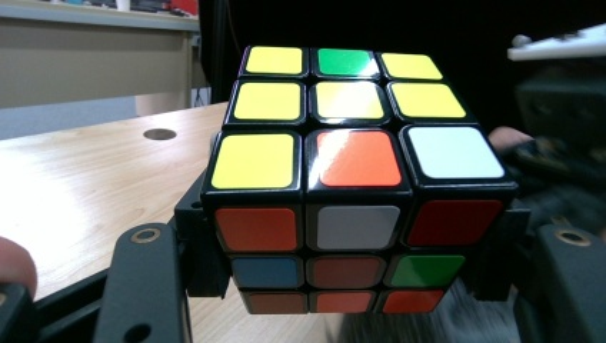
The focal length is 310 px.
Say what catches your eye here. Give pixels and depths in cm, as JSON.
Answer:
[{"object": "cube", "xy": [353, 186], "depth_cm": 6.3}]

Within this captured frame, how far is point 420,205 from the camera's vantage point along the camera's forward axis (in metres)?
0.06

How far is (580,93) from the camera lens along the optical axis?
12.4 centimetres

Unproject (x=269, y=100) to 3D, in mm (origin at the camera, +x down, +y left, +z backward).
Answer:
(-18, 9, -81)

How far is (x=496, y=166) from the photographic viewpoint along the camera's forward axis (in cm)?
6.6

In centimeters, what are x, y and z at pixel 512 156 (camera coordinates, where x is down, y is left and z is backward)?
(-0.8, -11.0, -16.1)

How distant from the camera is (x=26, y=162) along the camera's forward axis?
363 mm

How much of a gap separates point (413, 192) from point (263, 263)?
4.1 cm

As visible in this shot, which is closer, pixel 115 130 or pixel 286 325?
pixel 286 325

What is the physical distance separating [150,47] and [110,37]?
7.45 inches

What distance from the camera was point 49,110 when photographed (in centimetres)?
131.3

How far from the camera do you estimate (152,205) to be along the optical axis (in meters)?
0.33

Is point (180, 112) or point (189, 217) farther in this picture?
point (180, 112)

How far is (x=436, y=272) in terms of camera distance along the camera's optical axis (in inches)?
3.23

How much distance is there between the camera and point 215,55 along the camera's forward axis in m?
1.43

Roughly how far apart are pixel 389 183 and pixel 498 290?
0.05 m

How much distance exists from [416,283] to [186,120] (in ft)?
1.79

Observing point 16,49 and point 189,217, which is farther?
point 16,49
